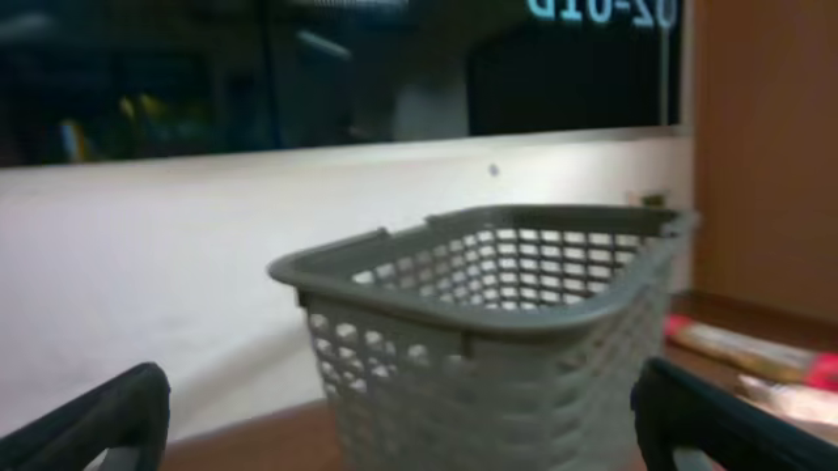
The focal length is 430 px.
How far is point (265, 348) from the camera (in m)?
0.63
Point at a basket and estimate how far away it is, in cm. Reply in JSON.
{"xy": [487, 312], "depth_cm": 24.3}
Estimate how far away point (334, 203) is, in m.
0.64
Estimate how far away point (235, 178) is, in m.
0.58
